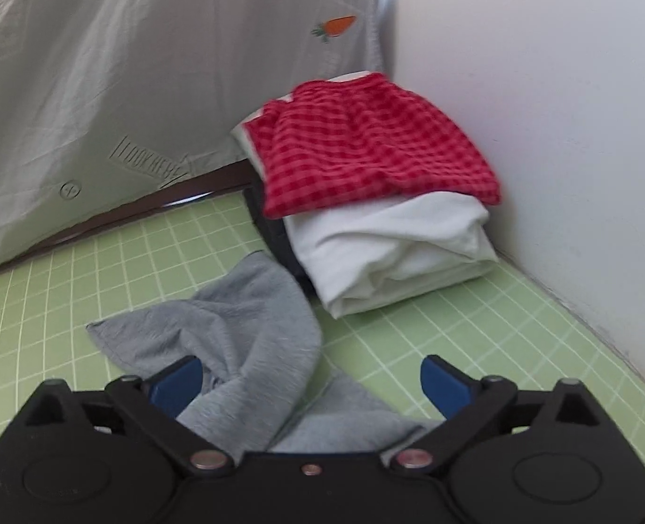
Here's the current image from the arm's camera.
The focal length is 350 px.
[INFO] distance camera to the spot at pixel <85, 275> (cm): 38.6
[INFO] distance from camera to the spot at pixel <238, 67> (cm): 43.5
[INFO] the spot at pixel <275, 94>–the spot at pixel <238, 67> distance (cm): 7.7
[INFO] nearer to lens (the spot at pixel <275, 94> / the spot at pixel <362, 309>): spot at pixel <362, 309>
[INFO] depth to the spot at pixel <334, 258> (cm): 30.6
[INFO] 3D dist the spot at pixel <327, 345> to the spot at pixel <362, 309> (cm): 4.7
